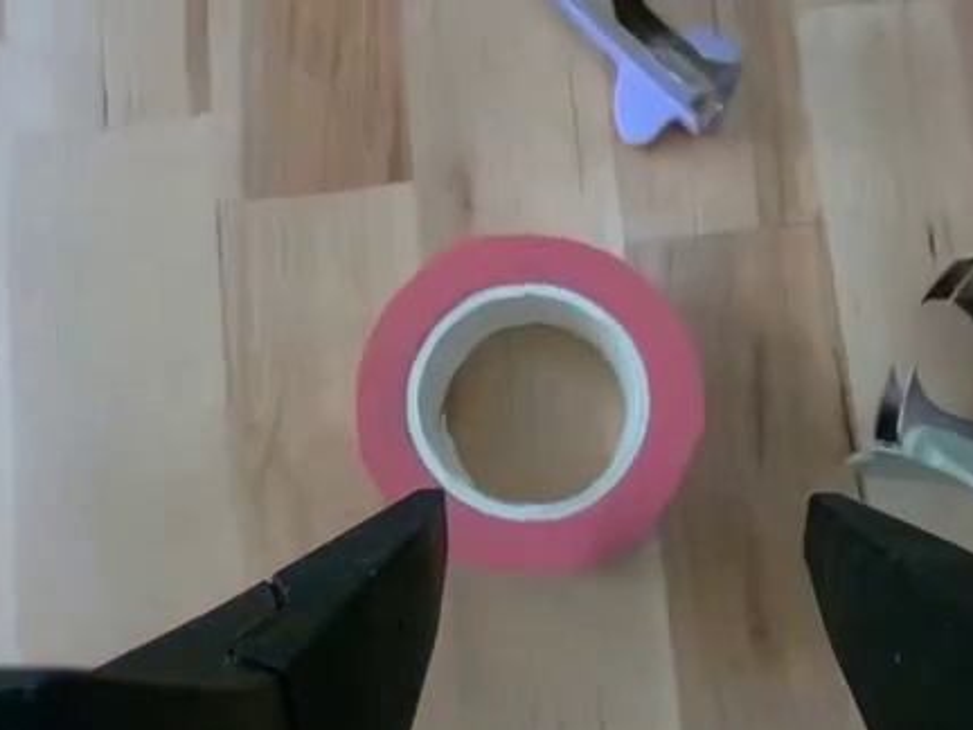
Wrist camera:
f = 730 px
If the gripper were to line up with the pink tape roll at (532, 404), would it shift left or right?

left

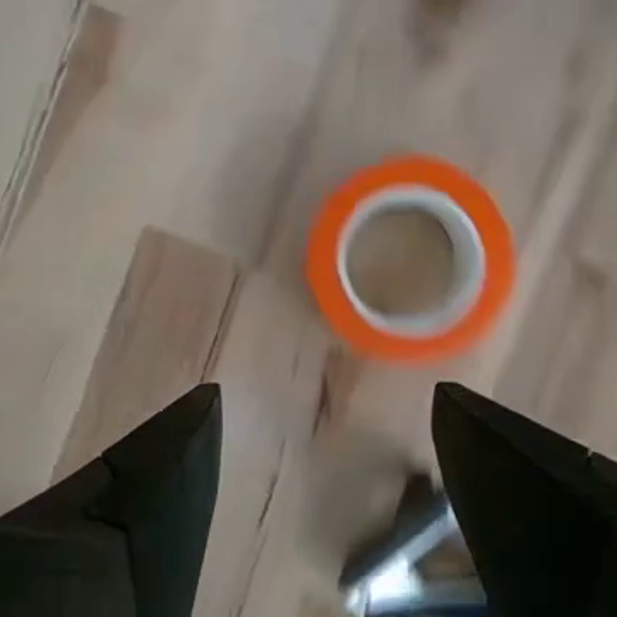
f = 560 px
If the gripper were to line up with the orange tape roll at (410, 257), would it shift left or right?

right

